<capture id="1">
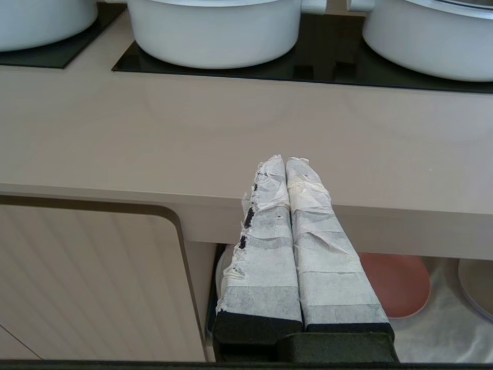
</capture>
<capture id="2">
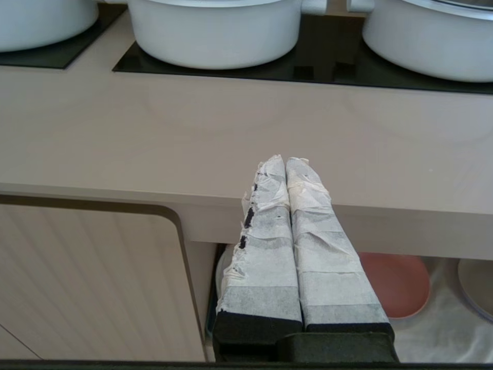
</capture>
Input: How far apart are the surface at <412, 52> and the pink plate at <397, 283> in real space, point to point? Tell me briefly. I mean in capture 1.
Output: Around 487 millimetres, point to point.
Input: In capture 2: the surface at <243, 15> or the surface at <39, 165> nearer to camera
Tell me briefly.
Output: The surface at <39, 165>, it seems.
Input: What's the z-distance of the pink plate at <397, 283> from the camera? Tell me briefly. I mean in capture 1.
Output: 737 millimetres or so.
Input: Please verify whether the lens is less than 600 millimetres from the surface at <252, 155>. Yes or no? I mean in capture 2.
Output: Yes.
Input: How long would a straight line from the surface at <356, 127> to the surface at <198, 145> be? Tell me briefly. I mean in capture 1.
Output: ~220 millimetres
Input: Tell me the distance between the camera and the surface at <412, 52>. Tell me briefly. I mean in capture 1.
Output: Depth: 562 millimetres.
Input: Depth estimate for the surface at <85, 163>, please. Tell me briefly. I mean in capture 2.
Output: 400 millimetres.
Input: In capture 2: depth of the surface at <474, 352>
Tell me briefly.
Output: Depth: 678 millimetres.
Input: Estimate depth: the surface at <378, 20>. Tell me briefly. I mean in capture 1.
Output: Close to 595 millimetres.
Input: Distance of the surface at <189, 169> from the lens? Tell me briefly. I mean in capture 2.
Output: Roughly 396 millimetres from the viewpoint.
